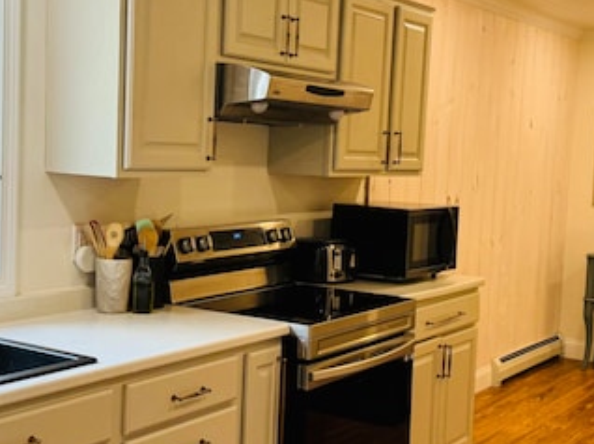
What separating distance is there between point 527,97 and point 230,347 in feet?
12.6

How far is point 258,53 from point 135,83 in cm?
61

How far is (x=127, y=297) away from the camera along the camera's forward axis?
309 cm

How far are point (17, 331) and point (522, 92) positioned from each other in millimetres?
4067

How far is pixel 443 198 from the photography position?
202 inches

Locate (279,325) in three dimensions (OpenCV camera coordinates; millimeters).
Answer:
(-55, 321, 2932)

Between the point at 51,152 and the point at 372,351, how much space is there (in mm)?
1256

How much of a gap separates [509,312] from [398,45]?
2.57 meters

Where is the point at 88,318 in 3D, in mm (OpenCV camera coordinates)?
(-656, 303, 2968)

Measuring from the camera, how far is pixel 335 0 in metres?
3.60

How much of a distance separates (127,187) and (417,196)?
2041mm

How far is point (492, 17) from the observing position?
5.53m

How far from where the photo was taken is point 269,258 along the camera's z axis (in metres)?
3.75

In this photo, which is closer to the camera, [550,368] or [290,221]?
[290,221]

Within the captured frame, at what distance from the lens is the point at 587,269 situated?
6466 millimetres

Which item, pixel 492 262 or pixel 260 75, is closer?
pixel 260 75

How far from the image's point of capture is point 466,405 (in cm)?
424

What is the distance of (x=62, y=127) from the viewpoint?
9.53ft

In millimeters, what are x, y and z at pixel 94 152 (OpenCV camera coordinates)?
(-609, -210, 2833)

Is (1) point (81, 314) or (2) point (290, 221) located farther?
(2) point (290, 221)

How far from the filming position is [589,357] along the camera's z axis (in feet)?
21.4

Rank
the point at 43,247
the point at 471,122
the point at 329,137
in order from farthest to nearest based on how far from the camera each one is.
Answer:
the point at 471,122 > the point at 329,137 > the point at 43,247

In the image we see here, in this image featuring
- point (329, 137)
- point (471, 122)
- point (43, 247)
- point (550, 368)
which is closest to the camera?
point (43, 247)
